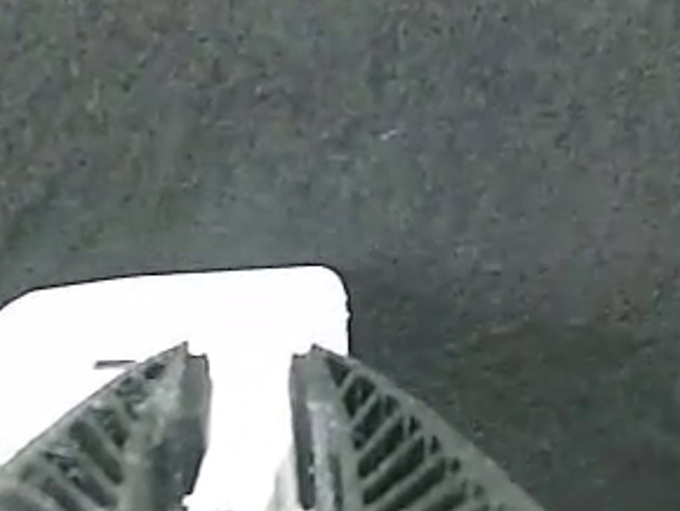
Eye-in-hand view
camera depth of the spot at (332, 253): 15.9 cm
the spot at (570, 22) camera depth: 15.4 cm
sensor-to-spot at (311, 267) distance: 15.8 cm
estimated depth of the spot at (420, 385): 16.1 cm
the spot at (389, 168) range from camera: 15.7 cm
camera-to-spot at (22, 220) distance: 15.9 cm
the spot at (1, 187) camera distance: 15.9 cm
